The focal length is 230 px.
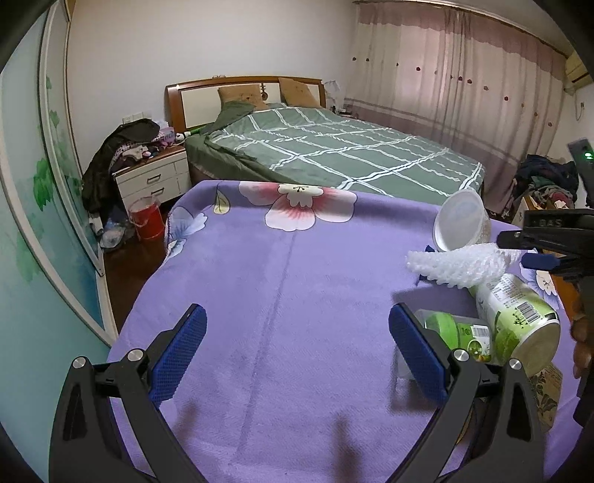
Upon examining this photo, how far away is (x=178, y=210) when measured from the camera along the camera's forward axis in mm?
320

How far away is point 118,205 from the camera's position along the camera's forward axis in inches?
50.96

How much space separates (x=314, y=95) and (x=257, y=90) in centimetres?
87.9

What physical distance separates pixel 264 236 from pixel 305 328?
130 millimetres

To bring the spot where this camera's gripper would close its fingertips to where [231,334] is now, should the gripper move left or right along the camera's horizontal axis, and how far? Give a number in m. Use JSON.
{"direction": "left", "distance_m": 0.051}

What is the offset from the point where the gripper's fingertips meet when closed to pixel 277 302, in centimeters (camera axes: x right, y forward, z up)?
(-1.5, 7.0, -1.7)

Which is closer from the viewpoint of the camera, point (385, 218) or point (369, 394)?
point (369, 394)

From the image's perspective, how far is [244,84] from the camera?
1.75 meters

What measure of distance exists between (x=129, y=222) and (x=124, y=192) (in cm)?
23.0

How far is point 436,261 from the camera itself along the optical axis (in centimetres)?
16.9

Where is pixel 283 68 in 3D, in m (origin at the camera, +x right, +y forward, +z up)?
(-0.128, 1.964, 1.942)

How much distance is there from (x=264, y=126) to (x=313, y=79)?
1.36m

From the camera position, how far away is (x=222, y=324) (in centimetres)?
17.9

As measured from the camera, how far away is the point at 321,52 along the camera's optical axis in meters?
2.11

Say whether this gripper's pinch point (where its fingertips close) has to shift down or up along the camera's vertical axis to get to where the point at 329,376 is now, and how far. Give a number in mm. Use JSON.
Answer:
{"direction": "down", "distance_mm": 62}

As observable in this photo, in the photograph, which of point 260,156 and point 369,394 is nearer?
point 369,394

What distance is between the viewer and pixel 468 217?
220mm

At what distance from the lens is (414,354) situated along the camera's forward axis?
7.8 centimetres

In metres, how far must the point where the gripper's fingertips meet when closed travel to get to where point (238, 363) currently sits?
0.07

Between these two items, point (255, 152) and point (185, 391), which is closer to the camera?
point (185, 391)

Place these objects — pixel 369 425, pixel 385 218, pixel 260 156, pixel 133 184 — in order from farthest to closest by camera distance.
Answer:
pixel 133 184, pixel 260 156, pixel 385 218, pixel 369 425

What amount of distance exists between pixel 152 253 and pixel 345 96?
10.401ft

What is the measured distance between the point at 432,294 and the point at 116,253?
176.8 cm

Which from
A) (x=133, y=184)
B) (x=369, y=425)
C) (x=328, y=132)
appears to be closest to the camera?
(x=369, y=425)

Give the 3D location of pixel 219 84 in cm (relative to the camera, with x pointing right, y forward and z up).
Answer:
(-68.0, 161.2, 145.6)

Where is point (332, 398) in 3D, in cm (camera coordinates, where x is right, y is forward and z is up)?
(2.7, 13.4, -10.8)

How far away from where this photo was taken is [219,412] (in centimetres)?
12.0
